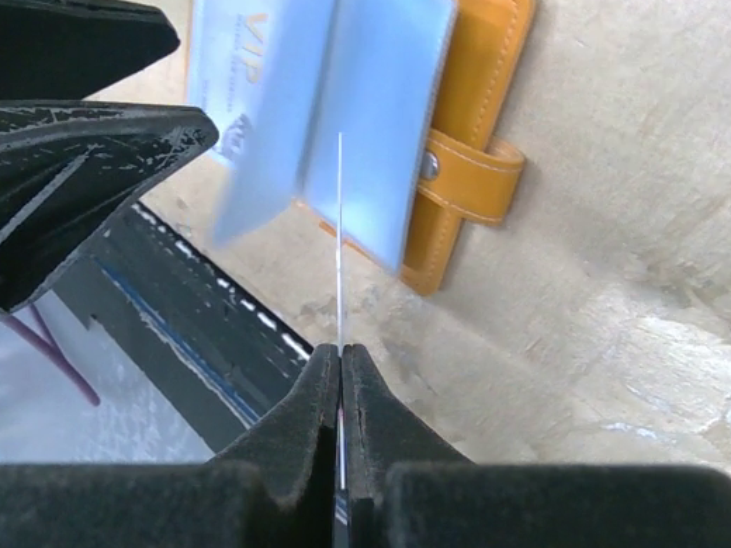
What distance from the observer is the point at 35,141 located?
142 millimetres

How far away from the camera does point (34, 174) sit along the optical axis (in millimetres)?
152

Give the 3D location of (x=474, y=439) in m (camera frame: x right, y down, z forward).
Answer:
(0.041, 0.062, 0.230)

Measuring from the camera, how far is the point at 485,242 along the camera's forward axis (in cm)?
20.5

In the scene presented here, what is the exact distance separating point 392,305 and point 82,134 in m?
0.131

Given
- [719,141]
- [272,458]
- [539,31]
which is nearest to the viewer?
[272,458]

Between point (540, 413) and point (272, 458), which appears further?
point (540, 413)

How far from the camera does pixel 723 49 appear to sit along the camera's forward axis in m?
0.148

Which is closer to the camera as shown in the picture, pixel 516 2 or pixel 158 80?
pixel 516 2

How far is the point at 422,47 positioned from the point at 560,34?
0.131 ft

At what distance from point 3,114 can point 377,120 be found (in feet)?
0.368

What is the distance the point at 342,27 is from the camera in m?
0.207

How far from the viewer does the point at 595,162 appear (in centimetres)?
17.4

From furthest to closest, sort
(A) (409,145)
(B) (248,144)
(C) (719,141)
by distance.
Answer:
(B) (248,144) > (A) (409,145) > (C) (719,141)

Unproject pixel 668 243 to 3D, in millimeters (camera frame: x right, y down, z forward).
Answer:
(82, -8, 167)

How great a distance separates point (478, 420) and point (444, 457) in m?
0.154

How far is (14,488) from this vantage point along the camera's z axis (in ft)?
0.106

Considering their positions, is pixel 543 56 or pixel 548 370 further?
pixel 548 370

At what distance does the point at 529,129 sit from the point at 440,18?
0.042 meters

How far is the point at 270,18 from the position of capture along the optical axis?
0.739ft

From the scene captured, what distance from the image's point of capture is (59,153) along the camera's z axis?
15.1cm

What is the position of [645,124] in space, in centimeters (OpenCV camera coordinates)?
(7.3, -3.9, 16.3)

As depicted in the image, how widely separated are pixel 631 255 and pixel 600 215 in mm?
14
